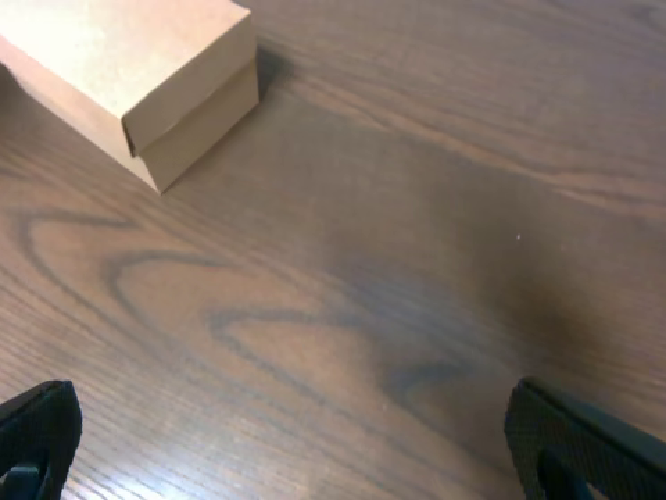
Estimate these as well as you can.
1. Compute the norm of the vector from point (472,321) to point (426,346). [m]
0.04 meters
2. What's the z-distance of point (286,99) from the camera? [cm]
43 centimeters
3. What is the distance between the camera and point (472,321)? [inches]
14 inches
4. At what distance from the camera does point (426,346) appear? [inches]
13 inches
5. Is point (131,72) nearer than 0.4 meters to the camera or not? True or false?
true
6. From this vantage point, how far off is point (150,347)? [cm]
32 centimeters
